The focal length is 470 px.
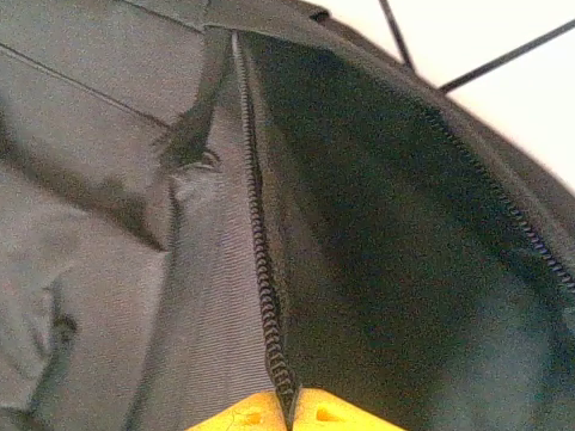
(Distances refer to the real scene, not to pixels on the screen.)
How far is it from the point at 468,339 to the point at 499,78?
11.1 centimetres

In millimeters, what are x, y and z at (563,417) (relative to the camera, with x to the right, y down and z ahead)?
(111, 81, 185)

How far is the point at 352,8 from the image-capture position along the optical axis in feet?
0.745

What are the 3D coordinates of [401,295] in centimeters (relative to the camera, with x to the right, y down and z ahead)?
(5.2, 3.7, 21.5)

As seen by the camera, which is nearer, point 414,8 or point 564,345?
point 564,345

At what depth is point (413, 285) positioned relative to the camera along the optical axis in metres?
0.214

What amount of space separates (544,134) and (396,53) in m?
0.073

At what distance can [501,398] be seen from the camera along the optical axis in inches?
7.78

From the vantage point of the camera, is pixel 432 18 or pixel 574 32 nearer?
pixel 574 32

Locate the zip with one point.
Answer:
[540,242]

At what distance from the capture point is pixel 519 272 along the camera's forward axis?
193 mm

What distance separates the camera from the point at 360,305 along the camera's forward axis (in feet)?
0.720

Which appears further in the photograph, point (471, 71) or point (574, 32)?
point (471, 71)

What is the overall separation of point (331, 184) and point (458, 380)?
104 mm

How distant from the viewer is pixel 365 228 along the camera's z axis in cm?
21.8

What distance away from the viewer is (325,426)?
7.3 centimetres

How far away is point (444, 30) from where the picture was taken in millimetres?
206
